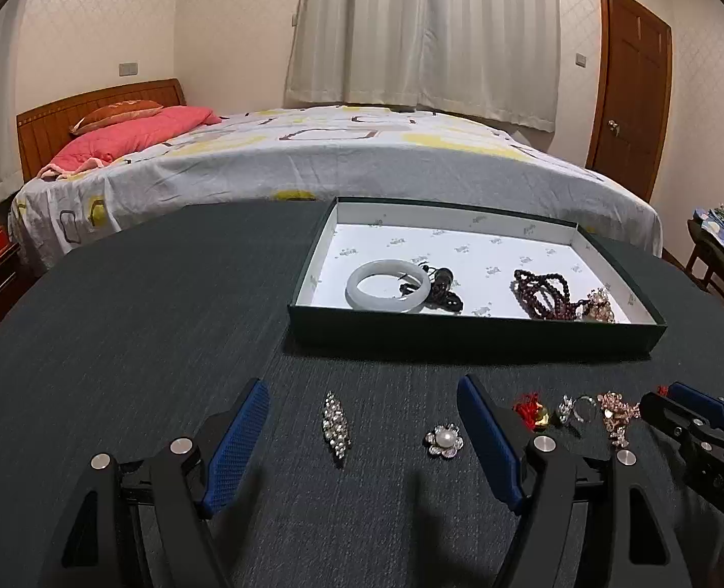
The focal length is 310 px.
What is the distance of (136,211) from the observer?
55.9 centimetres

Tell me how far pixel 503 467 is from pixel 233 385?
16.9 cm

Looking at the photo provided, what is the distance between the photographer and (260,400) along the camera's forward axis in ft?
0.35

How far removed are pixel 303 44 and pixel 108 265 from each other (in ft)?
5.90

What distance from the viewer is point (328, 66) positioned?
58.38 inches

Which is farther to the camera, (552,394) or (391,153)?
(391,153)

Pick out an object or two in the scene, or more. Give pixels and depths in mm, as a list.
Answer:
- bed (334, 161): 516 mm
- pearl flower brooch (444, 440): 151 mm
- rhinestone brooch (337, 427): 156 mm
- round table (131, 318): 234 mm
- dark green tray (461, 328): 192 mm
- dark pendant (443, 287): 252 mm

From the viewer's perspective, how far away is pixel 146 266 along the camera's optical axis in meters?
0.31

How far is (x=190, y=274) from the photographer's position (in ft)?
0.97

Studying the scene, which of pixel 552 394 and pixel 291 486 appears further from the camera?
pixel 552 394

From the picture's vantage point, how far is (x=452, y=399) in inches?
7.09

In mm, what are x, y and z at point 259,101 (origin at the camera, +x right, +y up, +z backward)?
(-670, 1258, -1671)

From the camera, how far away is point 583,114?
4.752 ft

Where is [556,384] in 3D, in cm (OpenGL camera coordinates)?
(13.9, -6.4, -18.5)

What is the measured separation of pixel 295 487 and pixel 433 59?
198.8 centimetres

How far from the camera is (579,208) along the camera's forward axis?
0.49 m

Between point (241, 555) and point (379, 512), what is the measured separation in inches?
2.84

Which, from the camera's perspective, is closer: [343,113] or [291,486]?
[291,486]
